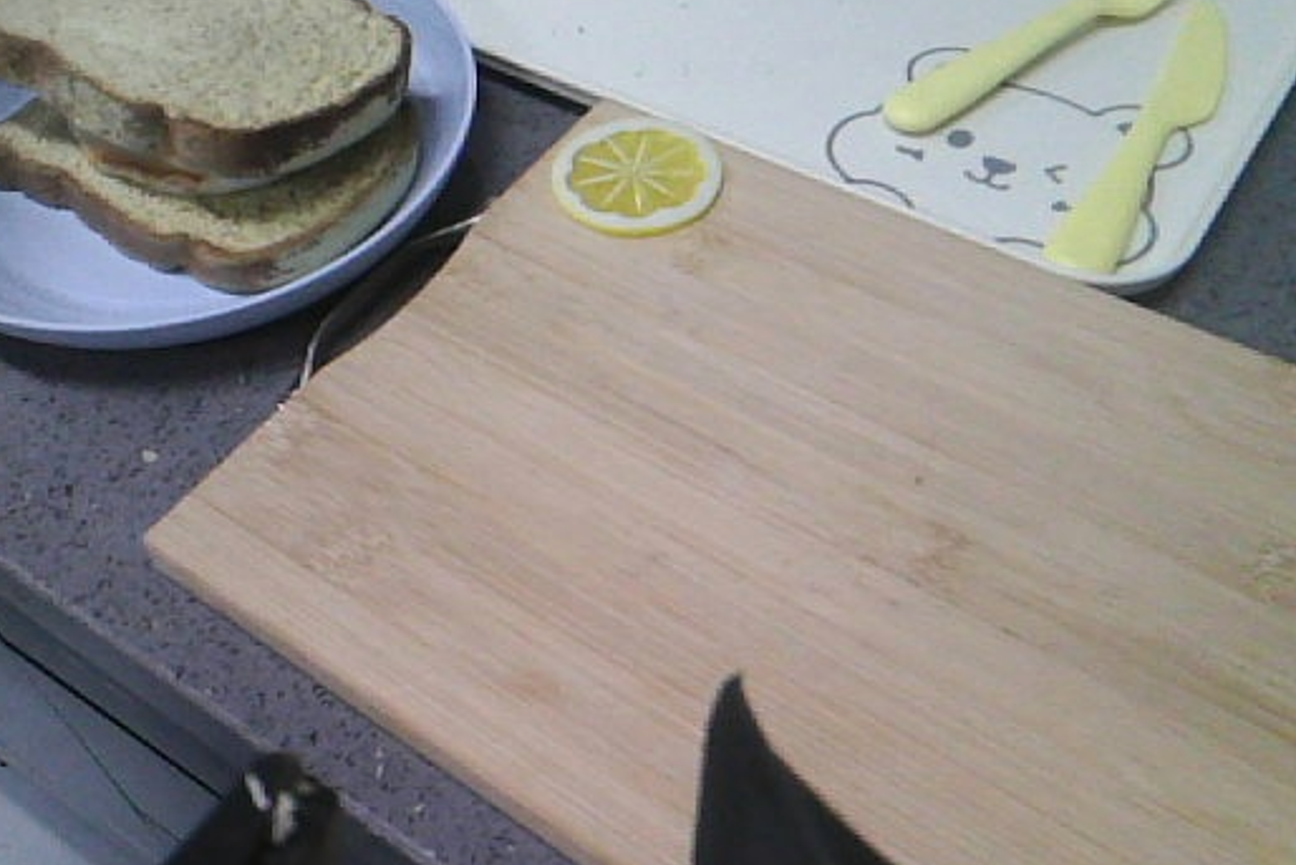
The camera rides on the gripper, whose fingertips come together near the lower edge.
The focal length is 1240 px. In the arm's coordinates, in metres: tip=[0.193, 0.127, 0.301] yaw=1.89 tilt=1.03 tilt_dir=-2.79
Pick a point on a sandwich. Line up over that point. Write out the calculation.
Sandwich: pixel (192, 97)
Where the gripper would land: below the image
Offset right in the image ≈ -0.101 m
Offset up in the image ≈ 0.294 m
Image right, in the arm's axes = (cos(yaw), sin(yaw)) = (cos(1.89), sin(1.89)) = (-0.314, 0.949)
Image up, in the arm's axes = (-sin(yaw), cos(yaw)) = (-0.949, -0.314)
Move = offset right * image right + offset up * image up = -0.101 * (-0.314, 0.949) + 0.294 * (-0.949, -0.314) = (-0.247, -0.188) m
Goal = tip + move = (0.193, 0.127) + (-0.247, -0.188) = (-0.054, -0.061) m
Length of the move = sqrt((-0.247)^2 + (-0.188)^2) = 0.310 m
Already lined up (within 0.02 m)? 0.310 >= 0.02, so no
